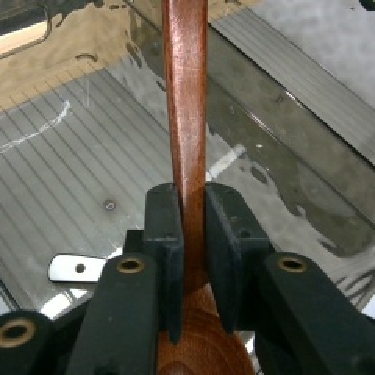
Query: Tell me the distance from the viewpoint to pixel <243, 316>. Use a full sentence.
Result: The distance from the camera to pixel <243, 316> is 7.7 centimetres.
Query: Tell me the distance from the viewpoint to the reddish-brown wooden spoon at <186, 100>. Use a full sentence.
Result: The distance from the camera to the reddish-brown wooden spoon at <186, 100> is 9.3 centimetres.
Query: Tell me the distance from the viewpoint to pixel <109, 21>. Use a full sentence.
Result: The distance from the camera to pixel <109, 21> is 25.4 centimetres.
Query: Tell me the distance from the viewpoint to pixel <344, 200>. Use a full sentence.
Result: The distance from the camera to pixel <344, 200> is 22.1 centimetres.
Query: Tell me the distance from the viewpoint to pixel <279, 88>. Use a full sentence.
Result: The distance from the camera to pixel <279, 88> is 21.0 centimetres.
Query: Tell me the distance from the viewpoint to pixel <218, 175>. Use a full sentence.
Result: The distance from the camera to pixel <218, 175> is 25.9 centimetres.
